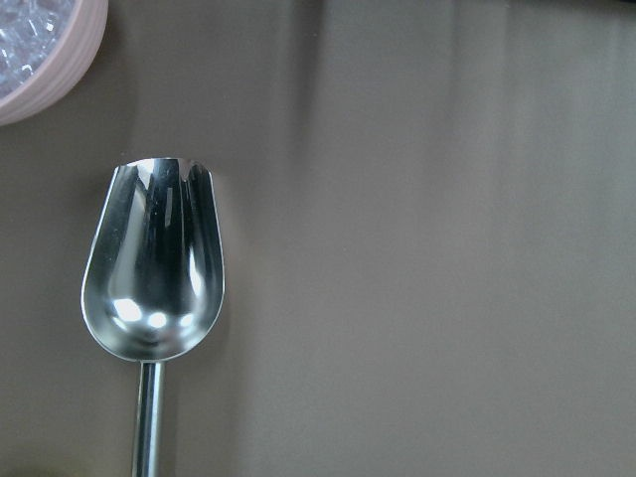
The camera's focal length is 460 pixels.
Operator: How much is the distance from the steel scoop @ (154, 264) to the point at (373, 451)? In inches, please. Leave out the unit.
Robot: 9
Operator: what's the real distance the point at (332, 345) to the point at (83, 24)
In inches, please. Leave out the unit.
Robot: 11
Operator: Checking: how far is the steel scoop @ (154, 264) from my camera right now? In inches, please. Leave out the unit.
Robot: 13
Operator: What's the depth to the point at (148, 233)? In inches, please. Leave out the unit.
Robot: 13
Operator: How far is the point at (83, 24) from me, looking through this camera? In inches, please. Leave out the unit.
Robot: 11
